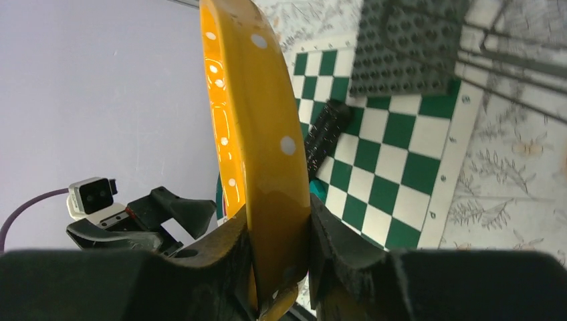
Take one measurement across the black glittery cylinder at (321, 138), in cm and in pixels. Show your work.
Actual size ≈ 4.0 cm
Edges: (309, 132), (335, 146)
Apparent size = √((335 - 309)² + (146 - 132)²) = 30 px
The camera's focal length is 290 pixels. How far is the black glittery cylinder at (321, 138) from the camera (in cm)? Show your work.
Distance from the camera = focal length × actual size / apparent size = 290 × 4.0 / 30 = 38.7 cm
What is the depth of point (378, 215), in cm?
33.2
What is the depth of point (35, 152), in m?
0.668
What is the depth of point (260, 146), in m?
0.095
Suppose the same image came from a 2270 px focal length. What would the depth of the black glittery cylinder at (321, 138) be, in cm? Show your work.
Distance from the camera = focal length × actual size / apparent size = 2270 × 4.0 / 30 = 302.7 cm
